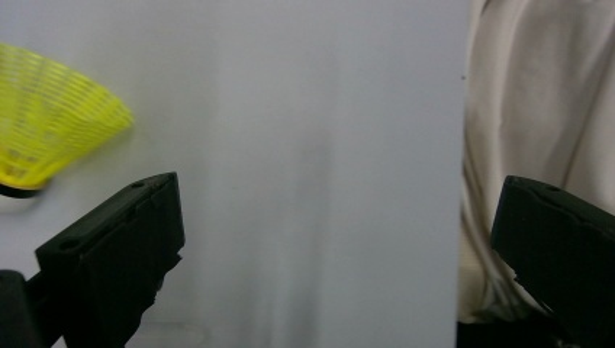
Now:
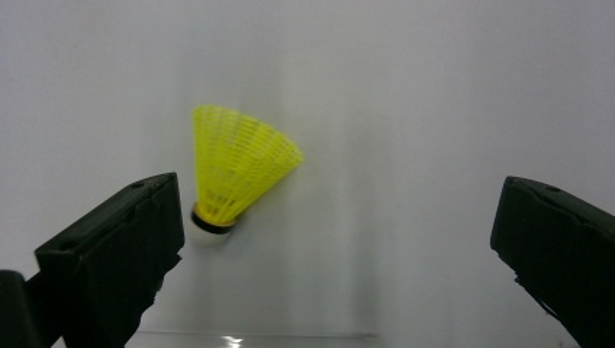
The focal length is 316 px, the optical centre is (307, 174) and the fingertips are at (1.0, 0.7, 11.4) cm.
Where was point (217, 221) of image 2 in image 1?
[18, 184]
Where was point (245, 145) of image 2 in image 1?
[73, 105]
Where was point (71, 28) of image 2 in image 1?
out of view
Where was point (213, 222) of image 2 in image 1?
[13, 184]
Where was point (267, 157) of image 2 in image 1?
[98, 121]
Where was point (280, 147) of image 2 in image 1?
[115, 113]
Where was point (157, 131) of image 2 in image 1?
out of view
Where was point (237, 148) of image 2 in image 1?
[60, 106]
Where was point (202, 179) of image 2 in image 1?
[4, 136]
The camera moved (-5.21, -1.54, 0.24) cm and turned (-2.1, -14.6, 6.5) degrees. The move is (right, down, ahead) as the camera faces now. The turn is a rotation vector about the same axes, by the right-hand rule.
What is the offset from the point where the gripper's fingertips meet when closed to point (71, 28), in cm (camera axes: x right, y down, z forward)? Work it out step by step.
Same point in image 1: out of view, so can't triangulate
Depth ≈ 22.3 cm
Right of the camera ≈ -16.8 cm
Down from the camera ≈ -10.4 cm
From the fingertips = (right, down, depth) − fingertips = (-16.8, -10.4, 22.3) − (1.0, 0.7, 11.4) = (-17.8, -11.1, 10.9) cm
Between the fingers? no
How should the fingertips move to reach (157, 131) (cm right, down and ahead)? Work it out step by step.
Same point in image 1: out of view, so can't triangulate
Depth ≈ 21.3 cm
Right of the camera = (x − centre x) × depth / focal length = (157 − 307) × 21.3 / 316 = -10.1 cm
Down from the camera = (y − centre y) × depth / focal length = (131 − 174) × 21.3 / 316 = -2.9 cm
From the fingertips = (right, down, depth) − fingertips = (-10.1, -2.9, 21.3) − (1.0, 0.7, 11.4) = (-11.1, -3.6, 9.9) cm
Between the fingers? no
